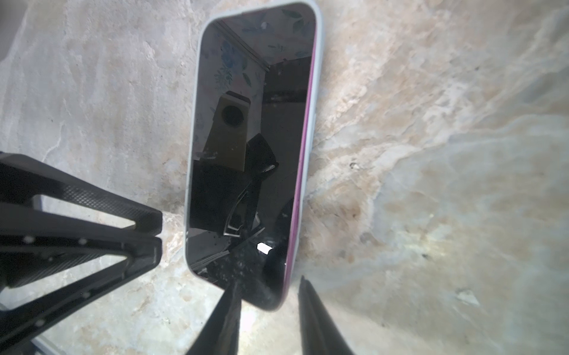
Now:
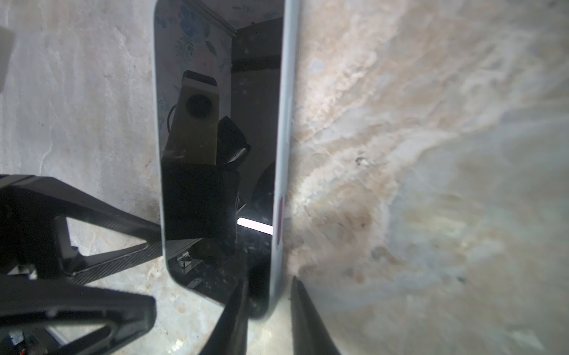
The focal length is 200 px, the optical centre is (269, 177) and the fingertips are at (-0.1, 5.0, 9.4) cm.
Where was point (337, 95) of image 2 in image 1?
[337, 115]
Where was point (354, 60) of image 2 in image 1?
[350, 90]
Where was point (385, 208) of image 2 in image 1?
[370, 202]
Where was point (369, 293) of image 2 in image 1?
[357, 270]
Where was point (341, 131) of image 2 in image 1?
[339, 142]
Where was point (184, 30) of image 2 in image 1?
[224, 61]
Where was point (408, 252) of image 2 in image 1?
[387, 236]
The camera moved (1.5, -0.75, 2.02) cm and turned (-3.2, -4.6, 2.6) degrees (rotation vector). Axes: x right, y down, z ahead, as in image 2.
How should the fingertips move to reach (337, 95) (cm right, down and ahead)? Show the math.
Match in image 1: (337, 115)
Lens distortion: small
Without the rotation = (337, 115) rotated by (3.2, 4.6, -2.6) degrees = (354, 97)
Disparity in x = 354 - 337 = 17 px
Pixels from centre = 354 - 269 = 85 px
Depth = (focal length * move right - pixels from centre * move ahead) / disparity = (200 * 1.5 - 85 * 2.02) / 17 = (300 - 171.7) / 17 = 128.3 / 17 = 7.5 cm
Right of the camera ~ 2.6 cm
Down from the camera ~ -2.9 cm
Offset = (right, down, depth) - fingertips = (2.6, -2.9, 7.5) - (-0.1, 5.0, 9.4) = (2.7, -7.9, -1.9) cm
Between the fingers? no
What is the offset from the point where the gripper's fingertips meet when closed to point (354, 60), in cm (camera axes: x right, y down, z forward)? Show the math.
Match in image 1: (350, 90)
Lens distortion: small
Without the rotation = (350, 90) rotated by (3.2, 4.6, -2.6) degrees = (367, 69)
Disparity in x = 367 - 354 = 13 px
Pixels from centre = 367 - 269 = 98 px
Depth = (focal length * move right - pixels from centre * move ahead) / disparity = (200 * 1.5 - 98 * 2.02) / 13 = (300 - 197.96) / 13 = 102.04 / 13 = 7.8 cm
Right of the camera ~ 3.3 cm
Down from the camera ~ -4.4 cm
Offset = (right, down, depth) - fingertips = (3.3, -4.4, 7.8) - (-0.1, 5.0, 9.4) = (3.4, -9.4, -1.6) cm
Between the fingers? no
